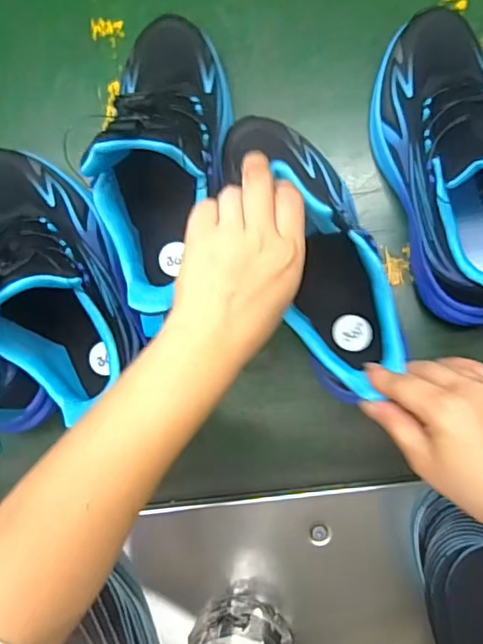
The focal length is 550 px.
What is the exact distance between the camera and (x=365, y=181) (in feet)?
1.499

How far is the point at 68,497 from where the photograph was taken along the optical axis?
25.7 cm

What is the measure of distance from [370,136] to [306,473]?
0.944 feet

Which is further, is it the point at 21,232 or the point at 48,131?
the point at 48,131

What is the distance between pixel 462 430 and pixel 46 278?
25.4cm

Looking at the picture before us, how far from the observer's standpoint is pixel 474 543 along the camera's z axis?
312mm

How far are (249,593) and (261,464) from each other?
4.08 inches

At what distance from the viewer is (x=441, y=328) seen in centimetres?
45.5

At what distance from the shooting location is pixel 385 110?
1.402ft

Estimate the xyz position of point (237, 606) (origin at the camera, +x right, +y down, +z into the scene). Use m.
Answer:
(-0.002, 0.222, 0.422)

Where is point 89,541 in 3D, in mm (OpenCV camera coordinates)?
(-70, 103, 258)

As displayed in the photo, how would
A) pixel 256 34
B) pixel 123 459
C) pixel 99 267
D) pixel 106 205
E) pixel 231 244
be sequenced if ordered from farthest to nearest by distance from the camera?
1. pixel 256 34
2. pixel 99 267
3. pixel 106 205
4. pixel 231 244
5. pixel 123 459

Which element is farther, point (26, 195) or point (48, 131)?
point (48, 131)

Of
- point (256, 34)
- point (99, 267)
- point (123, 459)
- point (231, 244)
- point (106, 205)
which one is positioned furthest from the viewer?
point (256, 34)

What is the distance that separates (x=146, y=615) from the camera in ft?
1.427

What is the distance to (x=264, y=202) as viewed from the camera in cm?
31.0

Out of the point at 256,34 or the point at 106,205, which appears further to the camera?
the point at 256,34

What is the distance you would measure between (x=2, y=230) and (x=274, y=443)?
26.7 centimetres

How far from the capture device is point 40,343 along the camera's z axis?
1.362 ft

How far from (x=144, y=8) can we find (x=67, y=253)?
9.65 inches

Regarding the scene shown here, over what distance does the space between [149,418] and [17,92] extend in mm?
353

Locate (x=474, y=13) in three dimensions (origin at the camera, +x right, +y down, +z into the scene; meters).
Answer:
(0.198, -0.261, 0.458)

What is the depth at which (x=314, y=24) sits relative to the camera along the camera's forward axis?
47.0cm
